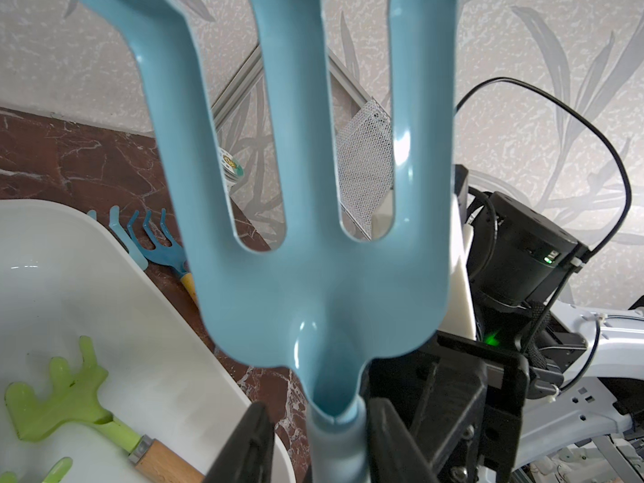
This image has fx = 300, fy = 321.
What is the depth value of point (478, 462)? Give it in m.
Estimated at 0.149 m.
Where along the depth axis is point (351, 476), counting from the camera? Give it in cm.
About 7.7 cm.
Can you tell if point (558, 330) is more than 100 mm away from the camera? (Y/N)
Y.
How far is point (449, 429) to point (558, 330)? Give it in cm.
Just about 19.6 cm.
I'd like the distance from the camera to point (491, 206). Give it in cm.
It's roughly 19.5 cm from the lens.
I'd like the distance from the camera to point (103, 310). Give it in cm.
Looks like 30.6 cm.
